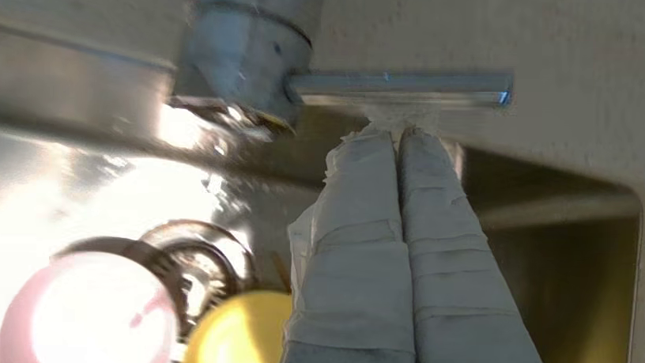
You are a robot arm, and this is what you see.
Prompt: For this image, determine the depth of point <571, 1>.
Response: The range from the camera to point <571, 1> is 11.1 inches.

Prompt: Point to a pink bowl, then give the depth in inches.
Response: <87, 335>, 15.8 inches

Prompt: How far does point <277, 62> lie from the point of view of this shot?
Response: Looking through the camera, point <277, 62> is about 7.0 inches away.

Prompt: Locate the yellow bowl with one point.
Response: <233, 360>

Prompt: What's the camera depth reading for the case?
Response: I can't tell, because I don't see any case.

